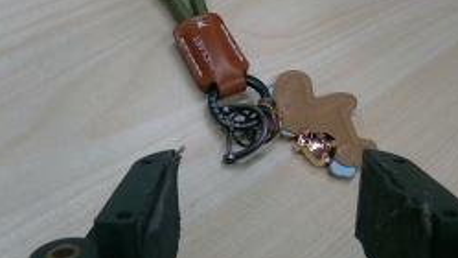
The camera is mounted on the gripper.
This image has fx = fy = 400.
Does the width of the brown tag near (216, 61) exceed 0.5 inches? Answer: yes
Is the small copper-coloured charm near (313, 144) small enough across to fit a 1.3 inches opening? Answer: yes
How far apart are the brown tag near (216, 61) and the small copper-coloured charm near (313, 144) in real space, point to point, in inches? Roughly is fine. Answer: 2 inches
Estimate the camera's range to the brown tag near (216, 61). In inches, please. Roughly is fine. Answer: 7 inches
